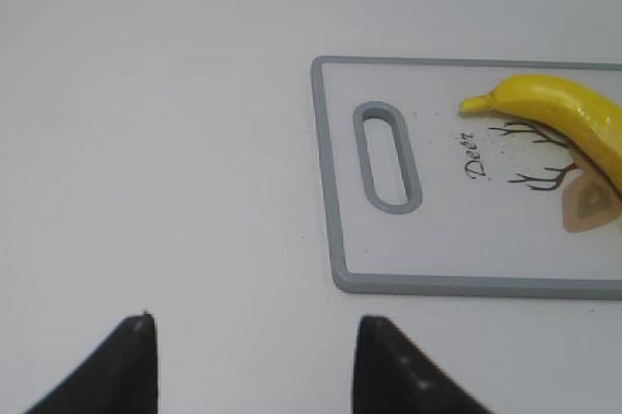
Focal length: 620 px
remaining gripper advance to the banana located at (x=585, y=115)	34.4 centimetres
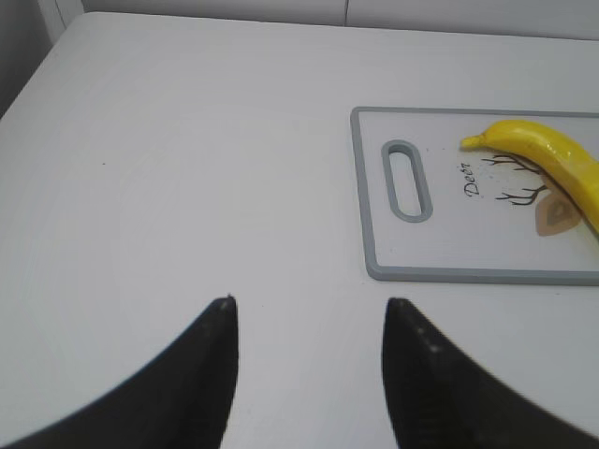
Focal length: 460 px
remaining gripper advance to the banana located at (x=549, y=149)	34.8 centimetres
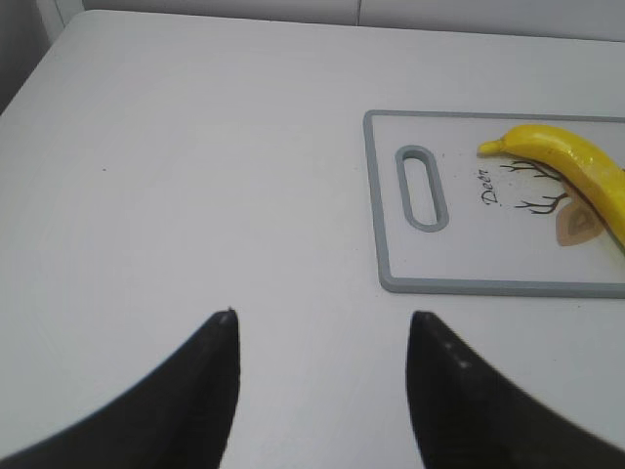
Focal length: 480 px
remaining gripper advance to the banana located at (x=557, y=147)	35.7 centimetres
